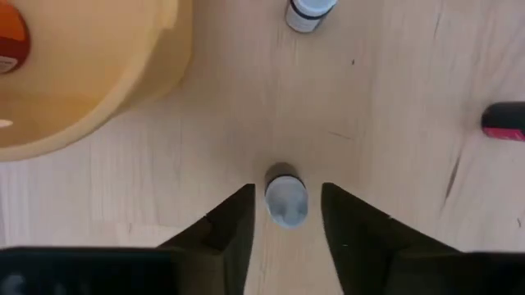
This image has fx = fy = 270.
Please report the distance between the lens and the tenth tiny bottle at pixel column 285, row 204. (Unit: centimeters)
10.3 cm.
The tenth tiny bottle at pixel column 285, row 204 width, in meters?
0.017 m.
